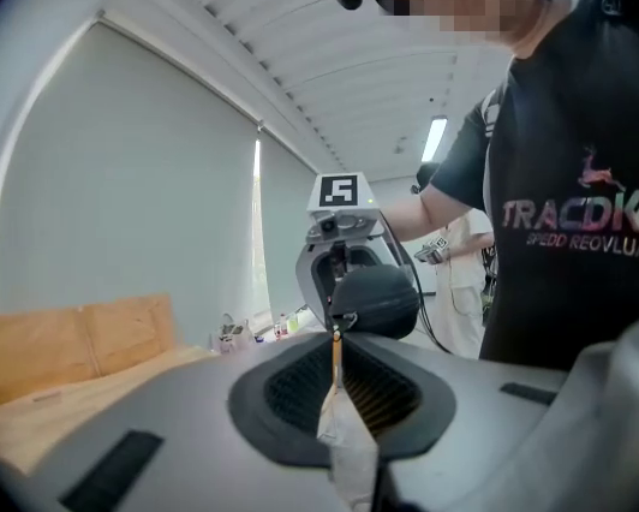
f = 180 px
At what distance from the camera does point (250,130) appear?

about 1.54m

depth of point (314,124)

about 2.11m

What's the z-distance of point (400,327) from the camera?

about 0.10m

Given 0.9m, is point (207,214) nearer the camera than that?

no

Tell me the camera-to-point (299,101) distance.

about 1.68m

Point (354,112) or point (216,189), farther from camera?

point (354,112)

